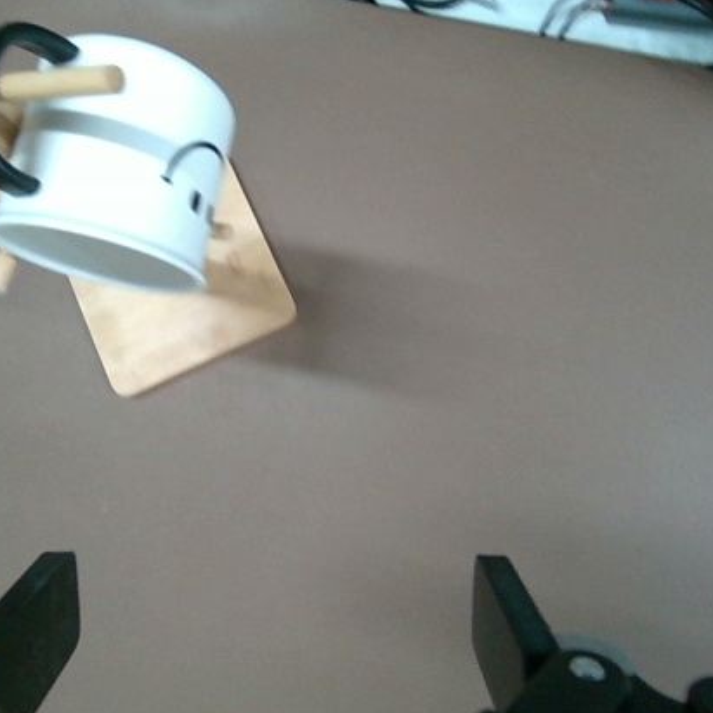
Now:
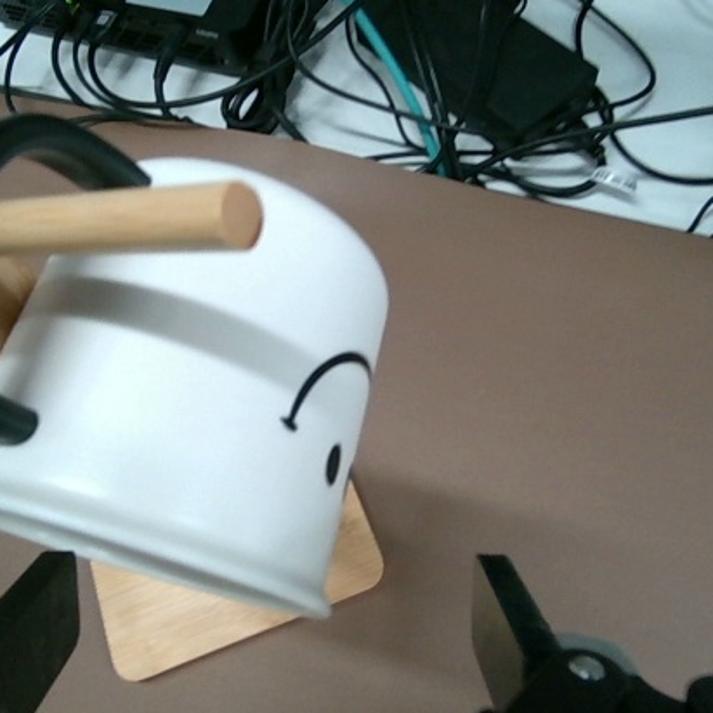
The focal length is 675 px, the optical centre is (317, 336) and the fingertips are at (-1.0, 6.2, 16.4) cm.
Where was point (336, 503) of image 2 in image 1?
[201, 223]
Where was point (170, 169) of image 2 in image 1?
[89, 41]
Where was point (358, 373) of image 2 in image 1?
[210, 154]
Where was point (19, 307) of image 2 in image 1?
[17, 129]
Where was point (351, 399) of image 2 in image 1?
[206, 169]
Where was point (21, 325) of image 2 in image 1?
[21, 137]
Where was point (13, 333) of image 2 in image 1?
[17, 142]
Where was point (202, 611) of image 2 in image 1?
[168, 346]
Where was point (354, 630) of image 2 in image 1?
[281, 354]
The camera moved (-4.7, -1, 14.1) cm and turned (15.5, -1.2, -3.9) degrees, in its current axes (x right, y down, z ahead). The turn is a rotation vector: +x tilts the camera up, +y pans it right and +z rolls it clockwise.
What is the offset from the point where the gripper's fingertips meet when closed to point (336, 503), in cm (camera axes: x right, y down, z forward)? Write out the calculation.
In image 1: (201, 223)
Lens distortion: small
With the camera's turn undone = (201, 223) rotated by (-15.5, 1.2, 3.9) degrees = (218, 400)
Shift in x = 218 − 336 = -118 px
Pixels from centre = 218 − 317 = -99 px
Depth = (focal length × move right − pixels from centre × move ahead) ÷ shift = (675 × (-4.7) − (-99) × 14.1) ÷ (-118) = (-3172.5 − (-1395.9)) ÷ (-118) = -1776.6 ÷ (-118) = 15.1 cm
Right of the camera = (x − centre x) × depth ÷ focal length = (336 − 317) × 15.1 ÷ 675 = 0.4 cm
Down from the camera = (y − centre y) × depth ÷ focal length = (503 − 336) × 15.1 ÷ 675 = 3.7 cm
Offset = (right, down, depth) − fingertips = (0.4, 3.7, 15.1) − (-1.0, 6.2, 16.4) = (1.4, -2.5, -1.3) cm
Between the fingers? no
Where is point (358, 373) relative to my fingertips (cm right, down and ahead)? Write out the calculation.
In image 1: (210, 154)
Lens distortion: small
With the camera's turn undone = (210, 154) rotated by (-15.5, 1.2, 3.9) degrees = (234, 335)
Shift in x = 234 − 358 = -124 px
Pixels from centre = 234 − 317 = -83 px
Depth = (focal length × move right − pixels from centre × move ahead) ÷ shift = (675 × (-4.7) − (-83) × 14.1) ÷ (-124) = (-3172.5 − (-1170.3)) ÷ (-124) = -2002.2 ÷ (-124) = 16.1 cm
Right of the camera = (x − centre x) × depth ÷ focal length = (358 − 317) × 16.1 ÷ 675 = 1.0 cm
Down from the camera = (y − centre y) × depth ÷ focal length = (373 − 336) × 16.1 ÷ 675 = 0.9 cm
Offset = (right, down, depth) − fingertips = (1.0, 0.9, 16.1) − (-1.0, 6.2, 16.4) = (2.0, -5.3, -0.3) cm
Between the fingers? no
